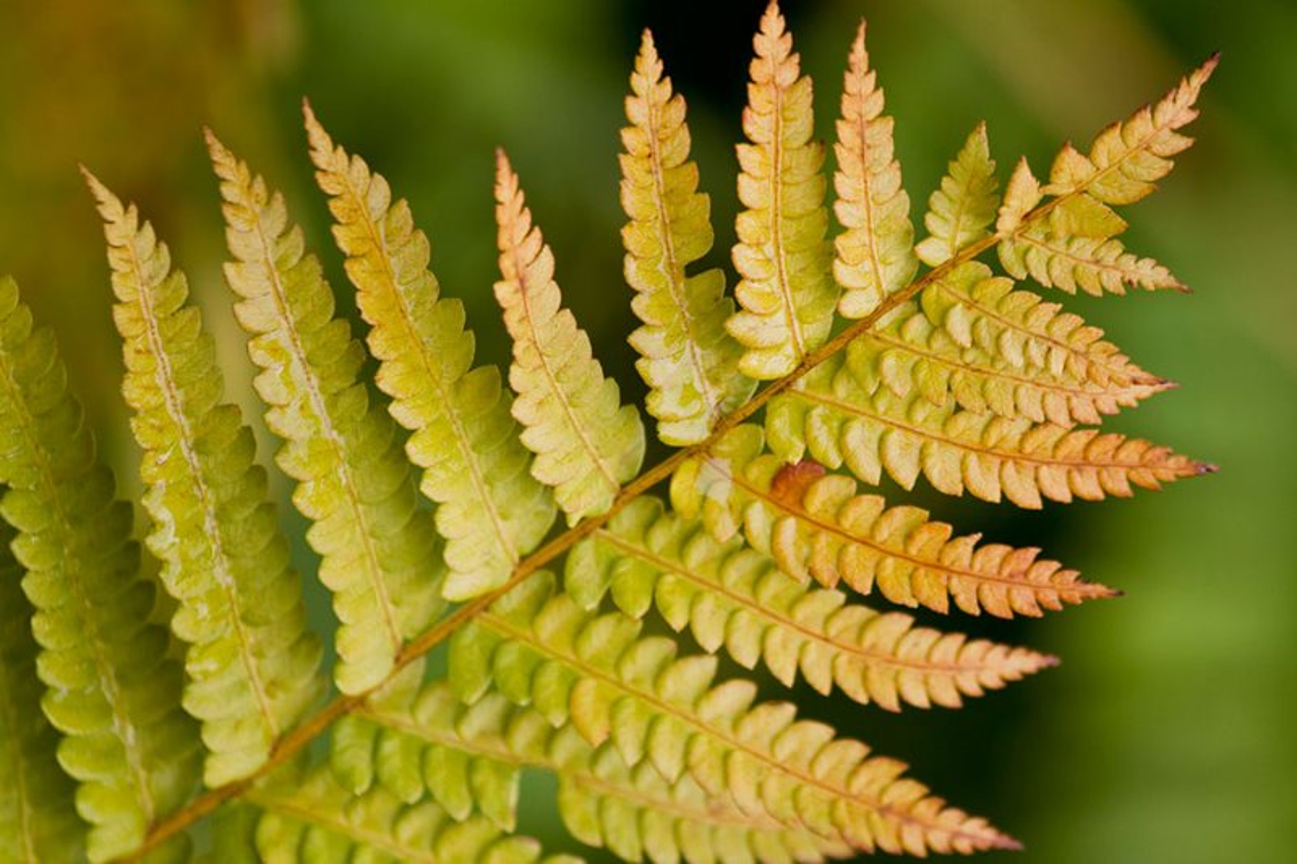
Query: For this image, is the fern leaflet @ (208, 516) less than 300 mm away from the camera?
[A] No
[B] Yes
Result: [B]
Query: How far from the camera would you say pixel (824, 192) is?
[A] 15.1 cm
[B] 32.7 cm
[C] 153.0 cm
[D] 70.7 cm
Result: [A]
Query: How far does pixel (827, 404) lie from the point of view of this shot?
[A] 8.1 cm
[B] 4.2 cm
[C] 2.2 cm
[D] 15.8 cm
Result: [D]
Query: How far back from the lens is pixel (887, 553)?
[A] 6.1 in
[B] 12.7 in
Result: [A]
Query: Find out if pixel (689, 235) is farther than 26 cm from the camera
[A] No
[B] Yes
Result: [A]
